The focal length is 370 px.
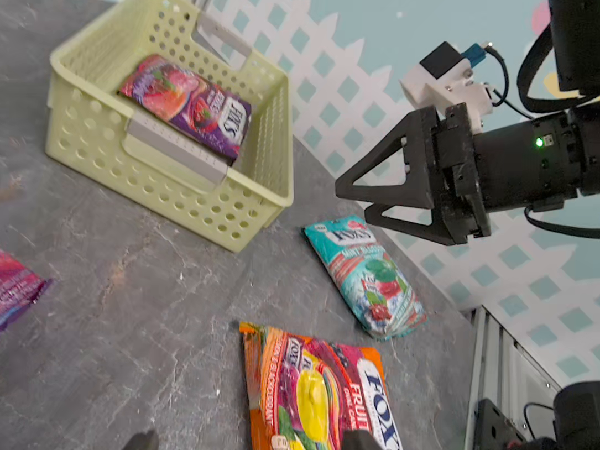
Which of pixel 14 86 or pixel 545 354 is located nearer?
pixel 14 86

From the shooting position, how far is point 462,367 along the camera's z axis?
0.502 m

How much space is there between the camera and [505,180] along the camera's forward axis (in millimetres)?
281

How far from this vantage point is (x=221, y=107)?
1.518 ft

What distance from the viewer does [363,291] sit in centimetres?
41.9

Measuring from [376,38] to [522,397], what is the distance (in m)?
0.533

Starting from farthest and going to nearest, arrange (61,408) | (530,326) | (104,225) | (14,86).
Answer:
(530,326)
(14,86)
(104,225)
(61,408)

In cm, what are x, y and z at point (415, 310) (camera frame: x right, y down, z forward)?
(13.2, 9.7, 46.4)

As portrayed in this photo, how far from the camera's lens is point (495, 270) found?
63.9 centimetres

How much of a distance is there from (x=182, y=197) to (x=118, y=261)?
7.3 centimetres

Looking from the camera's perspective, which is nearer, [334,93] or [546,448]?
[546,448]

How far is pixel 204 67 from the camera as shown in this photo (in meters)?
0.516

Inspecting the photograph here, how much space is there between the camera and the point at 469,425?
434 mm

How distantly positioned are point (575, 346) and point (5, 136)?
0.773 metres

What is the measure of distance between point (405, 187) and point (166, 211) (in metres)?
0.196

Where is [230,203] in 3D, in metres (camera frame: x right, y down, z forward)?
(-0.061, -0.016, 0.310)

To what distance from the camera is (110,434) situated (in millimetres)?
200

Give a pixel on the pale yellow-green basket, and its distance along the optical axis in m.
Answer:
(162, 187), 0.300 m
